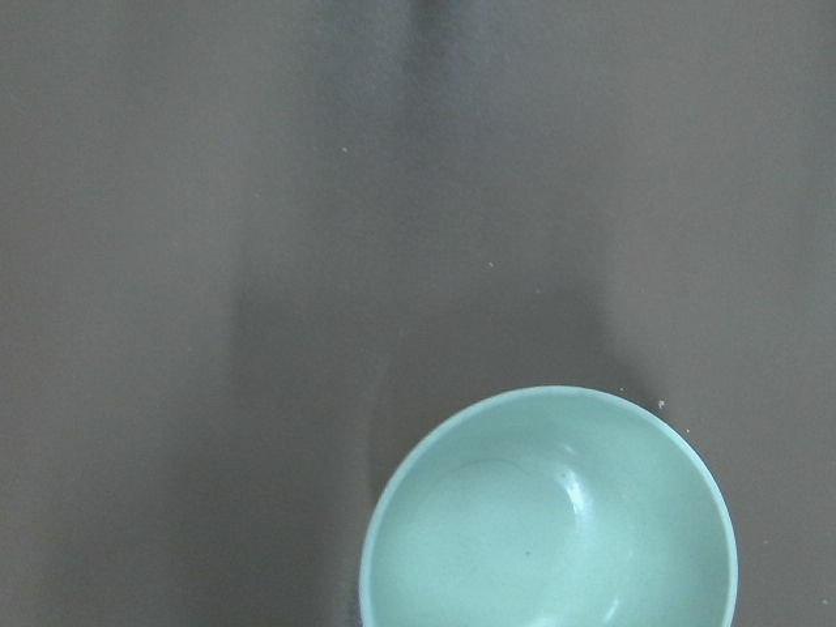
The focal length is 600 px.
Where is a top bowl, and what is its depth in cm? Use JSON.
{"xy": [553, 508], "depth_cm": 26.5}
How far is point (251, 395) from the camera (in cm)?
25.7
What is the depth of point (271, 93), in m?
0.262
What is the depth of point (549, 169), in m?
0.272
